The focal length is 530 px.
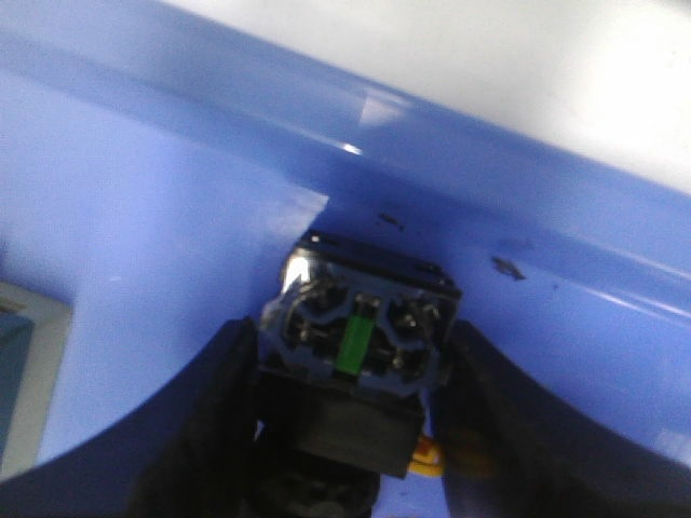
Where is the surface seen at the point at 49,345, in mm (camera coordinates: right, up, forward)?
(-73, -27, 131)

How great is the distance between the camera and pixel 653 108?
0.394 ft

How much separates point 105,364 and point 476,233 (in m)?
0.101

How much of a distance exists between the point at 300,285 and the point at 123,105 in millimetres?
64

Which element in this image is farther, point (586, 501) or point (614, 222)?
point (614, 222)

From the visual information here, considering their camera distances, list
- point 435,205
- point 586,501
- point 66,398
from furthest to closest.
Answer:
1. point 66,398
2. point 435,205
3. point 586,501

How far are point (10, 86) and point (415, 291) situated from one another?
110 mm

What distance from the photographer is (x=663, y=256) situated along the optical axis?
113 mm

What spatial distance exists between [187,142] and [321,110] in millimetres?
37

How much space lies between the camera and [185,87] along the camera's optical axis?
113mm

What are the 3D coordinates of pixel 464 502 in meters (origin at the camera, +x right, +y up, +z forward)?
(0.022, -0.049, 0.098)

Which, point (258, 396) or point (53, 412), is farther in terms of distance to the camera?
point (53, 412)

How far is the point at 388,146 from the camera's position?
11.3 cm

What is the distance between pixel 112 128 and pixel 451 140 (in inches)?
3.14

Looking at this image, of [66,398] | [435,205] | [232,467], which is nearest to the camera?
[232,467]

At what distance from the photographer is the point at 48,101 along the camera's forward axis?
0.129 metres

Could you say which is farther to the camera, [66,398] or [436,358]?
[66,398]

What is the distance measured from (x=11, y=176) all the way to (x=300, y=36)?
8.0 centimetres

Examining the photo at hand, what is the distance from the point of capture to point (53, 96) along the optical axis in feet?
0.422

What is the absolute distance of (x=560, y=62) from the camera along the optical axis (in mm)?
120

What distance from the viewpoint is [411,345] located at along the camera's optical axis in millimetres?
104

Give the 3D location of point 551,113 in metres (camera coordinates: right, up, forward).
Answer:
(0.047, 0.028, 0.122)

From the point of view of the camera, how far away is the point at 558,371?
0.435 feet
